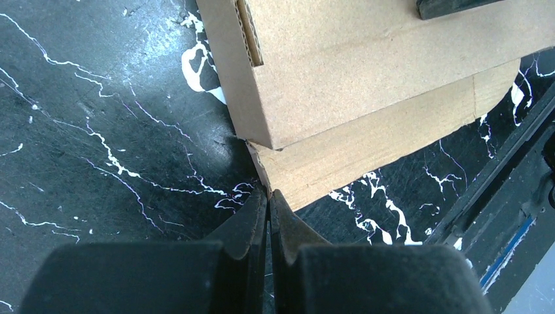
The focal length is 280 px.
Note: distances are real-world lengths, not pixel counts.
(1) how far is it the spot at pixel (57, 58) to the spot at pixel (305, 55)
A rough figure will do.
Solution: The actual distance between the spot at pixel (57, 58) and the spot at pixel (305, 55) is close to 0.10 m.
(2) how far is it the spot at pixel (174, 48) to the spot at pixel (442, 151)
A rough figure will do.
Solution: The actual distance between the spot at pixel (174, 48) and the spot at pixel (442, 151) is close to 0.20 m.
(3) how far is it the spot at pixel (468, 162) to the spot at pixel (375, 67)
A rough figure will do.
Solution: The actual distance between the spot at pixel (468, 162) and the spot at pixel (375, 67) is close to 0.17 m.
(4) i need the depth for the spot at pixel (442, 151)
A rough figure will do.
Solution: The distance from the camera to the spot at pixel (442, 151) is 0.21 m.
